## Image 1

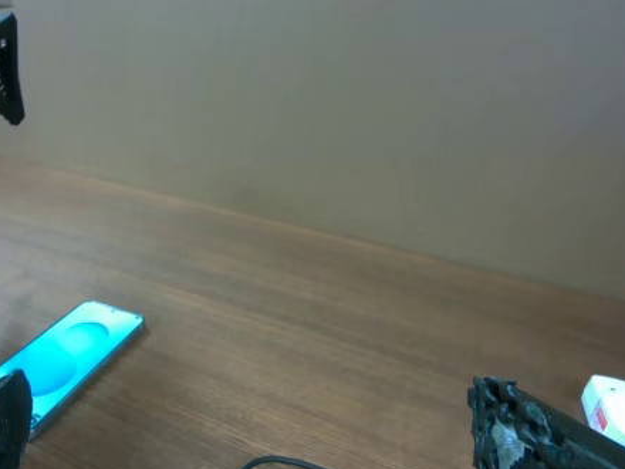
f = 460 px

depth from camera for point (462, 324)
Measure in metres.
0.496

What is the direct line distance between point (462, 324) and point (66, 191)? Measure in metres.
0.587

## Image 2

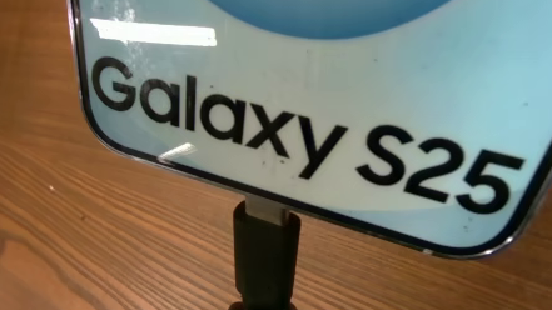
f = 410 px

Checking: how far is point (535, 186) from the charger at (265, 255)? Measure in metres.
0.050

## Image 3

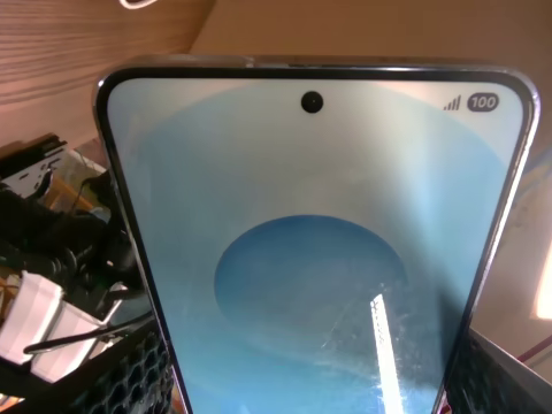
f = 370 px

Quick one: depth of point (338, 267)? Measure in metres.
0.076

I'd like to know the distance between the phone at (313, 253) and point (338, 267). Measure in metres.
0.006

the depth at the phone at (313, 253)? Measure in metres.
0.075

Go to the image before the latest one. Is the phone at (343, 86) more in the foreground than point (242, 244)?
yes

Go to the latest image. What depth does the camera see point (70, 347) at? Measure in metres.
0.515

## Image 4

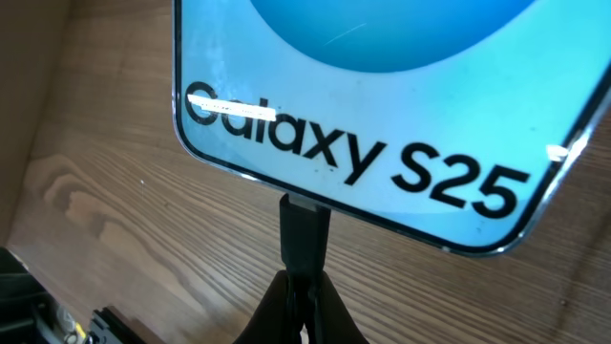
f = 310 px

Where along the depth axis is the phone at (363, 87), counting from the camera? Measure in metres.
0.051

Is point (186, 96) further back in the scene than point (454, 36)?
yes

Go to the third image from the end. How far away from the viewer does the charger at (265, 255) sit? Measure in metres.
0.082

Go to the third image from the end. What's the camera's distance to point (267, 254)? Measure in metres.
0.082

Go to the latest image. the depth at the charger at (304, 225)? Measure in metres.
0.080

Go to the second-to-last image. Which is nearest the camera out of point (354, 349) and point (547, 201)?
point (354, 349)

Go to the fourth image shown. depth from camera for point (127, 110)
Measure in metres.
0.506

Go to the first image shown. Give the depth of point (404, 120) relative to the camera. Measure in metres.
0.588

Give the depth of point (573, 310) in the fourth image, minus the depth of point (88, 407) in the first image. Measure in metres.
-0.101

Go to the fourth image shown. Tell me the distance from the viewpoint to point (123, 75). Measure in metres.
0.526

